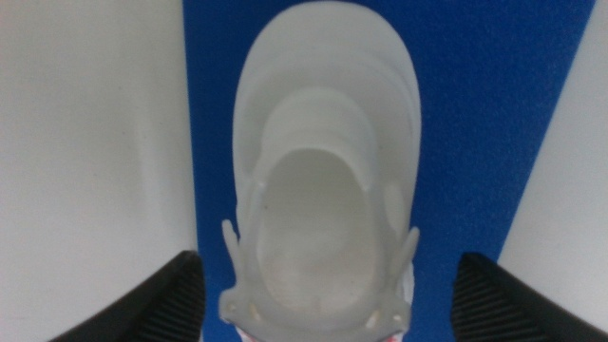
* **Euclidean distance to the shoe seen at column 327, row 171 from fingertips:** 37 millimeters
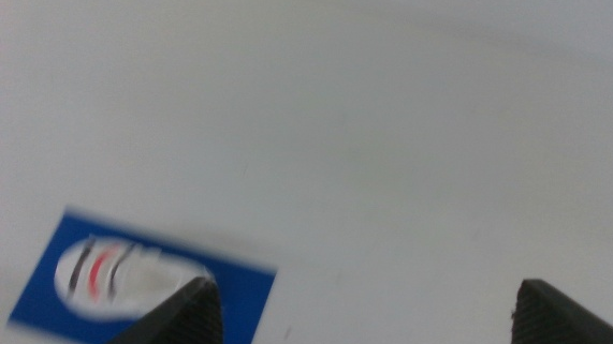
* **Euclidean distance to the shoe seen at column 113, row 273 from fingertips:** 339 millimeters
